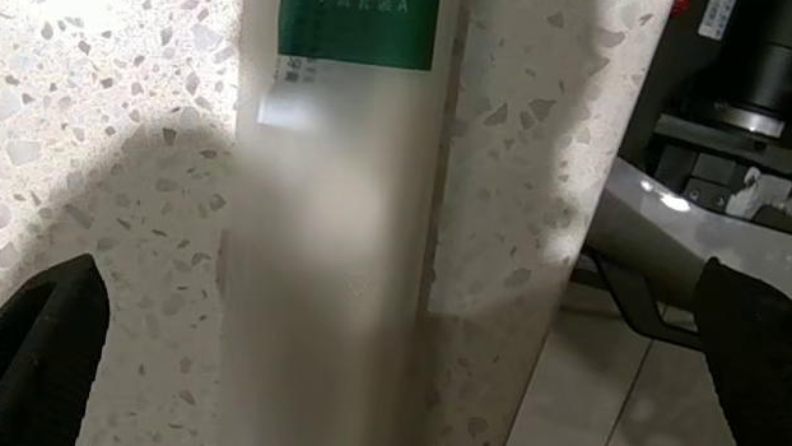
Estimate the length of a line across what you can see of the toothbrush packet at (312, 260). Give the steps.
Actual size ≈ 3.9 cm
Edge pixels: (222, 248), (423, 275)
Apparent size = sqrt((423 - 222)^2 + (275 - 248)^2) = 203 px
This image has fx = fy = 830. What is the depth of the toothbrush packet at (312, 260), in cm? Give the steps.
Depth = focal length * actual size / apparent size = 830 * 3.9 / 203 = 15.9 cm
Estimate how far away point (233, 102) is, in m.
0.16
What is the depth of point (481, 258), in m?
0.16
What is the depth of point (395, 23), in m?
0.14
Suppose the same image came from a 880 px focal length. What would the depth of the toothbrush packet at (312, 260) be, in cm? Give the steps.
Depth = focal length * actual size / apparent size = 880 * 3.9 / 203 = 16.9 cm
